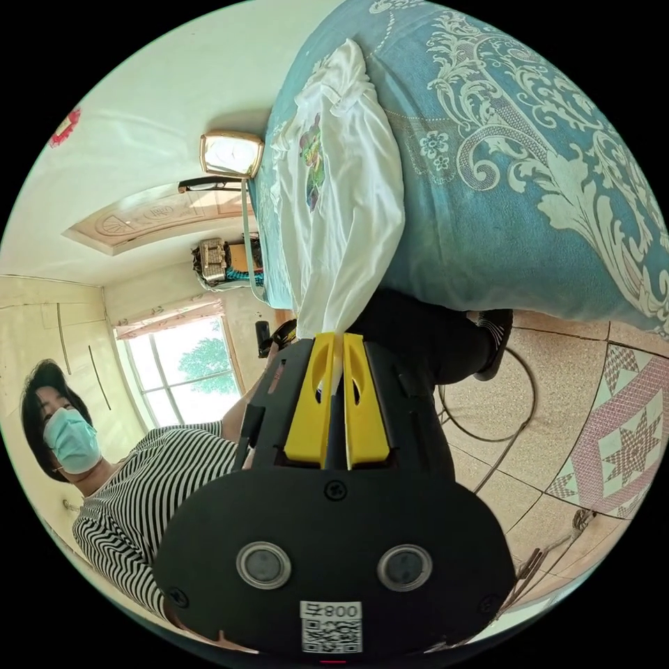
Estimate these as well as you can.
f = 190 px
By my estimate, point (234, 377) is 3.59 m from the camera.
The additional distance from the camera to point (171, 408), beyond point (218, 184), is 1.97 m.
The z-distance from the camera to point (187, 416) is 3.27 m.
The range from the camera to point (175, 273) is 2.63 m.
The estimated depth of point (222, 310) from the camera is 3.13 m.
